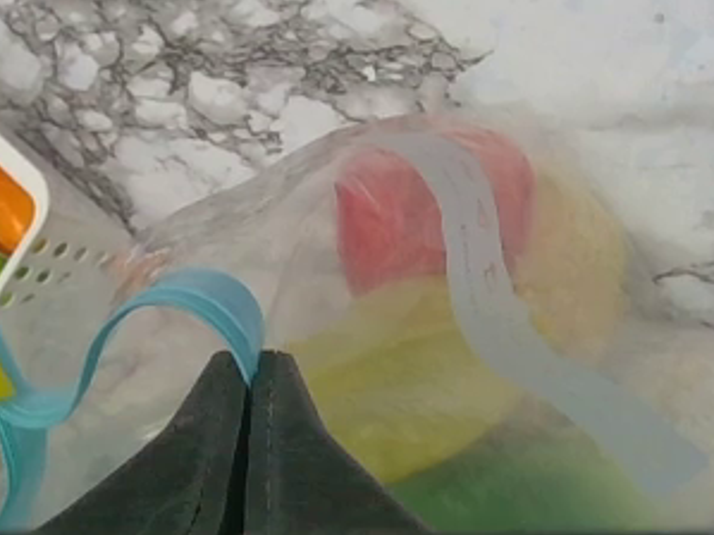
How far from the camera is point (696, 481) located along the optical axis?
1.146ft

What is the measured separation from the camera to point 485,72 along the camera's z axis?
0.425 m

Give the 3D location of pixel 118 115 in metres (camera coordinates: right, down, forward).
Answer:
(-0.129, -0.082, 0.496)

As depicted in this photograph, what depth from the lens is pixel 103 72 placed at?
50.3cm

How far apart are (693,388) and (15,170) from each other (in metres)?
0.297

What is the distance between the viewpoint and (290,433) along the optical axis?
10.5 centimetres

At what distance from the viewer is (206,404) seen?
117mm

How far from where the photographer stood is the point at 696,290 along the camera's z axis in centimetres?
38.1

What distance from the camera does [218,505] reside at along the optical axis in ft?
0.282

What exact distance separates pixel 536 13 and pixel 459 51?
37 mm

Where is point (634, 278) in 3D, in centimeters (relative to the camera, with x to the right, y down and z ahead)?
(11.2, 0.4, 39.1)

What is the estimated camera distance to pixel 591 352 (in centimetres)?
35.7

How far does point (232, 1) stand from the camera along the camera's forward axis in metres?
0.479

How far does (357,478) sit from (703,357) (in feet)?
1.012

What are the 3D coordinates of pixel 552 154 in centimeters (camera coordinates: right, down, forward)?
(8.4, -4.9, 40.9)
